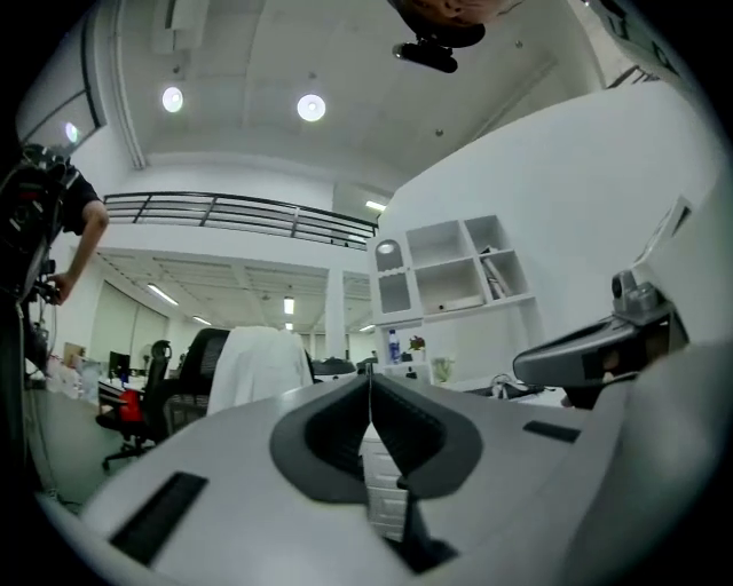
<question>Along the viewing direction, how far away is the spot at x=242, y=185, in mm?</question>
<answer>2409 mm.</answer>
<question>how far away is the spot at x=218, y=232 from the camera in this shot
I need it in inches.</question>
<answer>72.6 in.</answer>
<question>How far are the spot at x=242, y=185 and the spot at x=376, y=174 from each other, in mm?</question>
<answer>3152 mm.</answer>
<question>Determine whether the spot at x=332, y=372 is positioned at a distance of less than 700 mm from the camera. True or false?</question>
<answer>False.</answer>
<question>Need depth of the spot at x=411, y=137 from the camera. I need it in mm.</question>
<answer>3575 mm.</answer>
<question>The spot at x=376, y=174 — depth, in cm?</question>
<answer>396.8 cm.</answer>
